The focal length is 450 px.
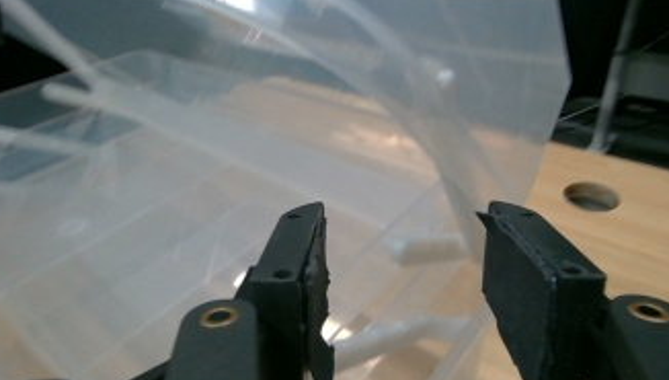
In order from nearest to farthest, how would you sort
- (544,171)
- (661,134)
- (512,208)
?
(512,208)
(544,171)
(661,134)

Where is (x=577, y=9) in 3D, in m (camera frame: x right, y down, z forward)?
(1.013, -0.753, 1.801)

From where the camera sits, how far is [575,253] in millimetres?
75

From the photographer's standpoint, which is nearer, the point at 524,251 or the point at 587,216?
the point at 524,251

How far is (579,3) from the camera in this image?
1.780 meters

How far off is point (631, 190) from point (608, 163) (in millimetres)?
50

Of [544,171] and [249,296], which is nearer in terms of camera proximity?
[249,296]

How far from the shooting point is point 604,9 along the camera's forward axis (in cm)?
173.8

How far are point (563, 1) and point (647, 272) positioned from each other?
6.121 feet

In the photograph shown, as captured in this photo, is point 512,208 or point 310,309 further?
point 512,208

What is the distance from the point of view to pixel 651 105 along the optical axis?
1805 mm

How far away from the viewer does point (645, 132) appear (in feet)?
5.670

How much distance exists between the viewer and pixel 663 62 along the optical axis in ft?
4.594

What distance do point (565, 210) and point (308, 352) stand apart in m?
0.384

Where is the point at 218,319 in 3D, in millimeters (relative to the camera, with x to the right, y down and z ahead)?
(-18, 20, 69)

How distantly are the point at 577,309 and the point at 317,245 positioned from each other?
4.8cm

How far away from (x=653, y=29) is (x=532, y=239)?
6.253 ft

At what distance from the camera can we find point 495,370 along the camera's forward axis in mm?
271

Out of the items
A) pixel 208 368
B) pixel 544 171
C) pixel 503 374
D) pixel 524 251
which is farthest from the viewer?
pixel 544 171

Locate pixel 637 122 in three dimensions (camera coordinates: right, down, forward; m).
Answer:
(1.282, -0.288, 1.796)

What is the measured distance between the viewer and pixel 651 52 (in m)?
1.431

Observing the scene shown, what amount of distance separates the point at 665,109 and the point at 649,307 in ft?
7.261

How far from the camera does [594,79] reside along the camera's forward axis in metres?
1.910
